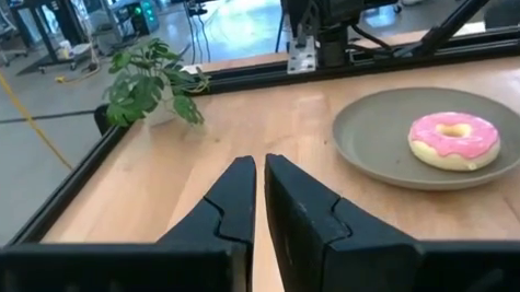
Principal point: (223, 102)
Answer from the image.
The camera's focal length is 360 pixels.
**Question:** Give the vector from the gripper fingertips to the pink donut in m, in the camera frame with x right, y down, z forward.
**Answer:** (0.224, 0.019, 0.249)

